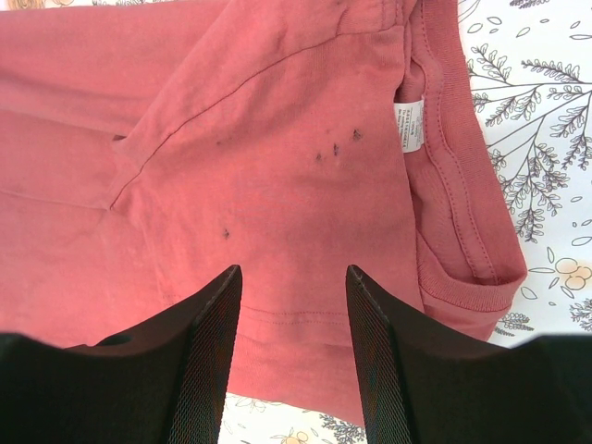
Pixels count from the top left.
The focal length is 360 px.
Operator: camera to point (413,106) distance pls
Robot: 6.7 inches.
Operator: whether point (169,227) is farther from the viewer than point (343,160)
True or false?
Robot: True.
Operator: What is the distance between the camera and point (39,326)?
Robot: 13.6 inches.
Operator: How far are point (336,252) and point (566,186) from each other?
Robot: 4.8 inches.
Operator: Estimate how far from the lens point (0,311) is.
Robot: 14.3 inches.
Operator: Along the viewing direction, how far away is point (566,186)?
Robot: 6.9 inches.
